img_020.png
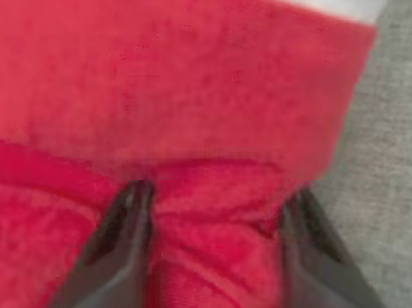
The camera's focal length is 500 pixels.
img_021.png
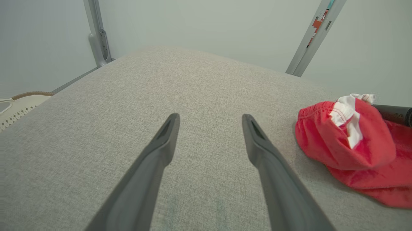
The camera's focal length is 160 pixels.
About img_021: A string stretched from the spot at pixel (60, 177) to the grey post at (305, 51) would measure 83 cm.
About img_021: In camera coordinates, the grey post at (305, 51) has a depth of 66 cm.
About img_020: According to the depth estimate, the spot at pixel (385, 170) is 9 cm from the camera.
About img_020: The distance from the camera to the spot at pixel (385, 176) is 9 cm.
